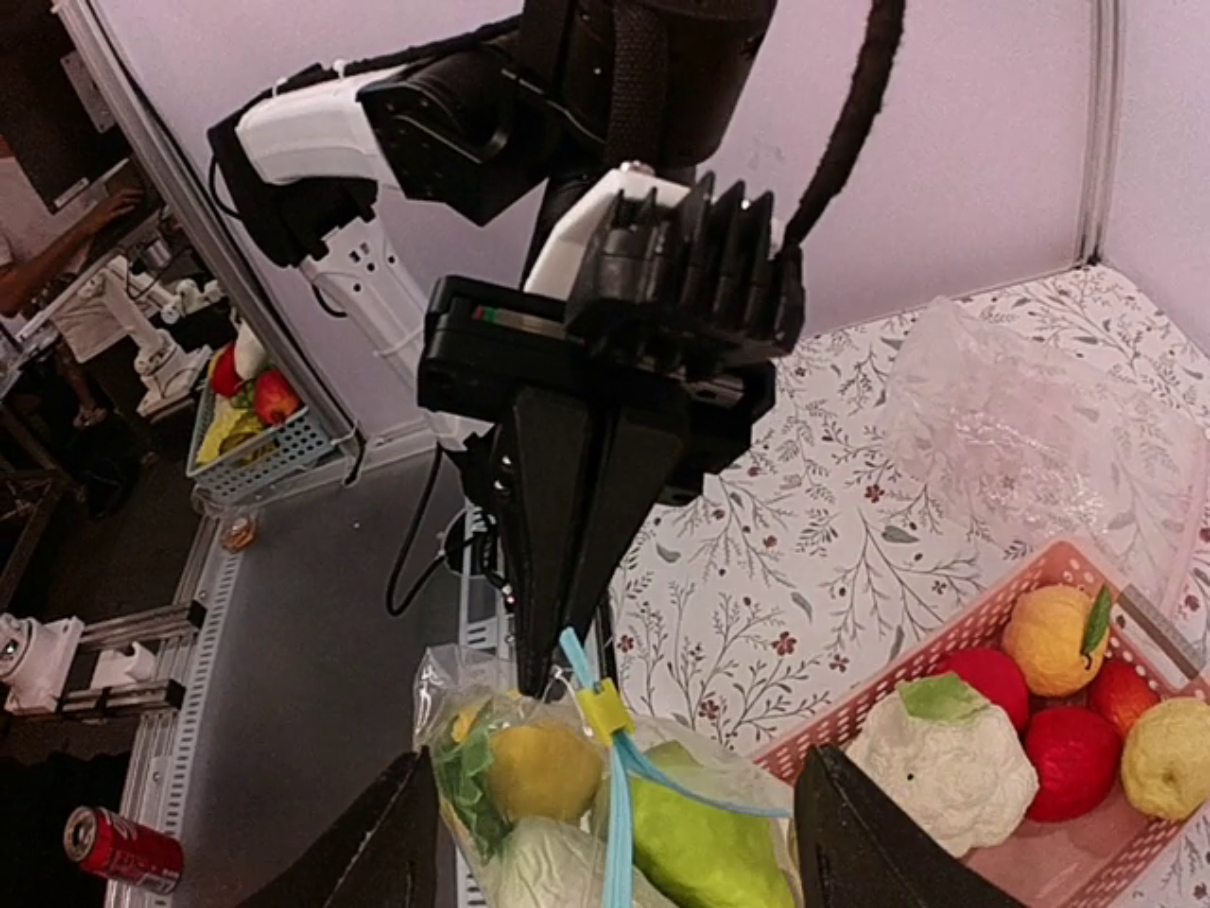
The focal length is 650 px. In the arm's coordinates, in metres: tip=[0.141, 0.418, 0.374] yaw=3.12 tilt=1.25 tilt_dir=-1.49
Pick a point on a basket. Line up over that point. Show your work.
Basket: at (1078, 861)
Spot straight below the gripper: below the image
Error right in the image: about 0.207 m
Error up in the image: about -0.021 m, ignoring height (the point only appears above the landing spot because of the viewpoint)
Image right, in the arm's axes = (cos(yaw), sin(yaw)) = (cos(3.12), sin(3.12)) = (-1.000, 0.022)
Image up, in the arm's axes = (-sin(yaw), cos(yaw)) = (-0.022, -1.000)
Move = error right * image right + error up * image up = 0.207 * (-1.000, 0.022) + (-0.021) * (-0.022, -1.000) = (-0.207, 0.026) m
Target = tip + move = (0.141, 0.418) + (-0.207, 0.026) = (-0.066, 0.444) m
Length of the move = sqrt((-0.207)^2 + 0.026^2) = 0.209 m
Already lined up (within 0.02 m)? 0.209 >= 0.02, so no
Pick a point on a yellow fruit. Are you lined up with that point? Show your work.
Yellow fruit: at (1044, 634)
Spot straight below the gripper: below the image
Error right in the image: about 0.202 m
Error up in the image: about 0.123 m
Image right, in the arm's axes = (cos(yaw), sin(yaw)) = (cos(3.12), sin(3.12)) = (-1.000, 0.022)
Image up, in the arm's axes = (-sin(yaw), cos(yaw)) = (-0.022, -1.000)
Move = error right * image right + error up * image up = 0.202 * (-1.000, 0.022) + 0.123 * (-0.022, -1.000) = (-0.205, -0.119) m
Target = tip + move = (0.141, 0.418) + (-0.205, -0.119) = (-0.064, 0.299) m
Length of the move = sqrt((-0.205)^2 + (-0.119)^2) = 0.237 m
Lined up (within 0.02 m)? 0.237 >= 0.02, so no
